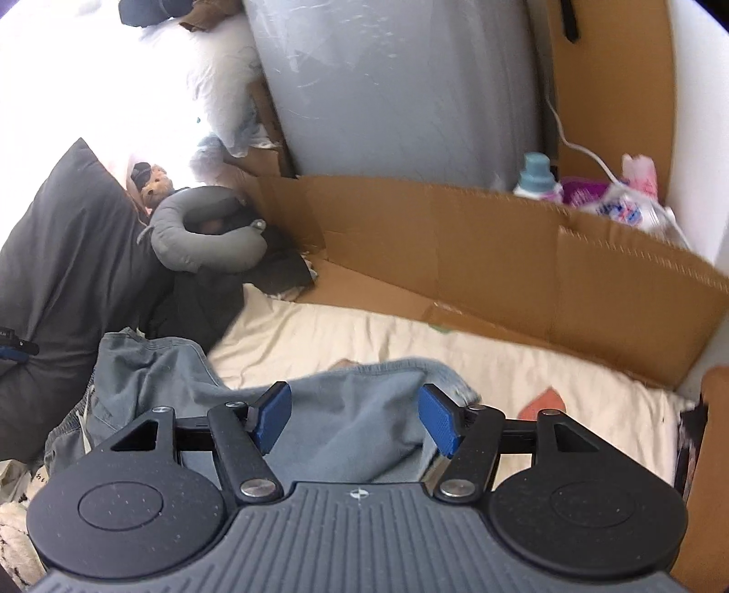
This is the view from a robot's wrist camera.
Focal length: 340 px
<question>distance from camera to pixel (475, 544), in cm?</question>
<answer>4.0</answer>
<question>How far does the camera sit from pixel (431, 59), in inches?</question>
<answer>14.9</answer>
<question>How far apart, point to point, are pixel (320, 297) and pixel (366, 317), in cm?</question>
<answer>15.3</answer>
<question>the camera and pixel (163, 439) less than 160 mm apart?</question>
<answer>Yep.</answer>
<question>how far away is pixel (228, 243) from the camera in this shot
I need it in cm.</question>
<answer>70.3</answer>
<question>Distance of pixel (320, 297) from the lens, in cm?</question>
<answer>72.0</answer>
